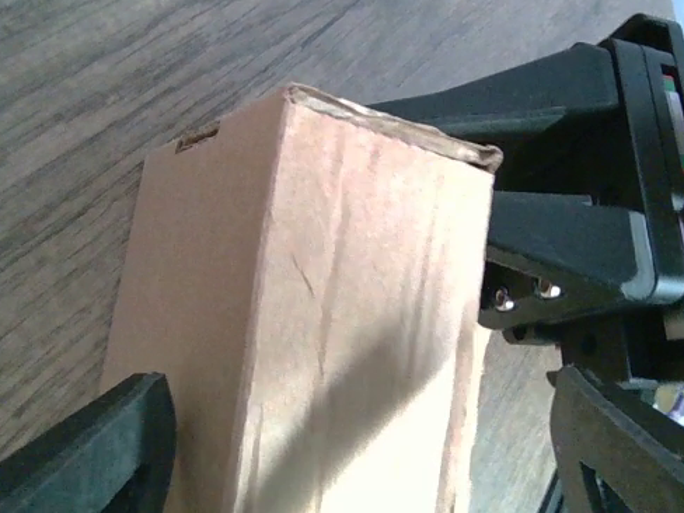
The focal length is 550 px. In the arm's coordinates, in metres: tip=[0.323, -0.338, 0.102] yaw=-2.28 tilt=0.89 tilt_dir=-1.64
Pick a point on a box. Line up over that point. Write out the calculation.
Box: at (303, 275)
Spot straight below the gripper: (363, 404)
Gap right in the image ≈ -0.012 m
Gap up in the image ≈ 0.023 m
Image right, in the arm's axes = (cos(yaw), sin(yaw)) = (cos(-2.28), sin(-2.28)) = (-0.651, -0.759)
Image up, in the arm's axes = (-sin(yaw), cos(yaw)) = (0.759, -0.651)
Move = gap right × image right + gap up × image up = -0.012 × (-0.651, -0.759) + 0.023 × (0.759, -0.651) = (0.025, -0.006) m
Goal = tip + move = (0.323, -0.338) + (0.025, -0.006) = (0.348, -0.344) m
Distance to move = √(0.025² + (-0.006)²) = 0.026 m
Lined up to begin with (within 0.02 m)? 0.026 ≥ 0.02, so no
